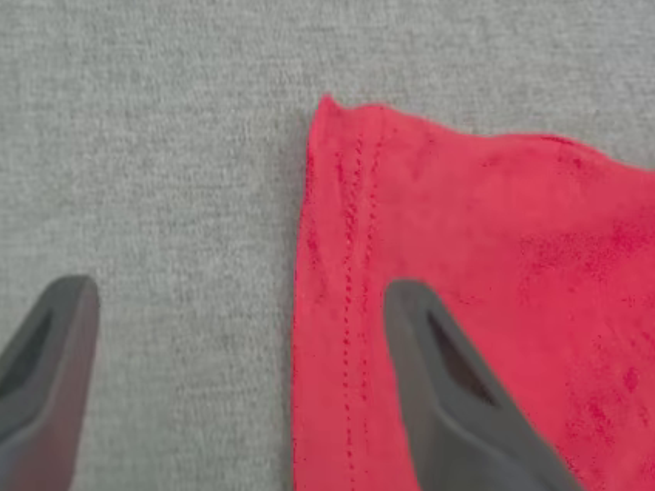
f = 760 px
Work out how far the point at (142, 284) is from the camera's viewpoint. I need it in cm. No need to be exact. 17 cm
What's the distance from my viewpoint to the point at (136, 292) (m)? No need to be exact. 0.17 m
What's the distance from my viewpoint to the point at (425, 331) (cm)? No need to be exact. 10 cm
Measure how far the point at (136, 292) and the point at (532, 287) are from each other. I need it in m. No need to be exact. 0.09 m
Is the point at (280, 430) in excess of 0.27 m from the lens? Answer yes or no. no
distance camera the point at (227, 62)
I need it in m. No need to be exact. 0.20 m
